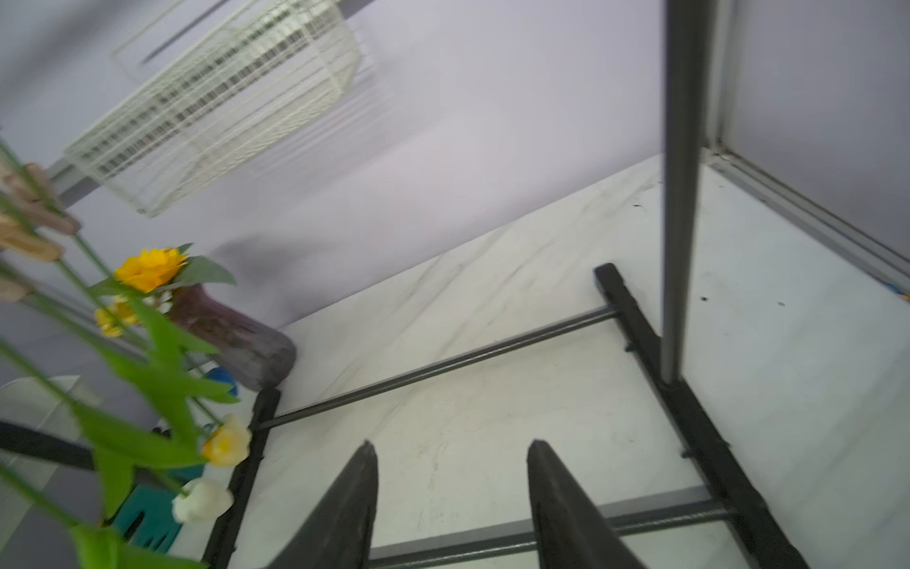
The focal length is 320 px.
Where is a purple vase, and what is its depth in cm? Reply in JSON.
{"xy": [257, 356], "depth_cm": 54.4}
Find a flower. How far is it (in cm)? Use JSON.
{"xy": [147, 271], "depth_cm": 41.3}
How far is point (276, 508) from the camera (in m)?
0.427
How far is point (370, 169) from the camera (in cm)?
52.0
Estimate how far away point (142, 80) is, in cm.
40.7
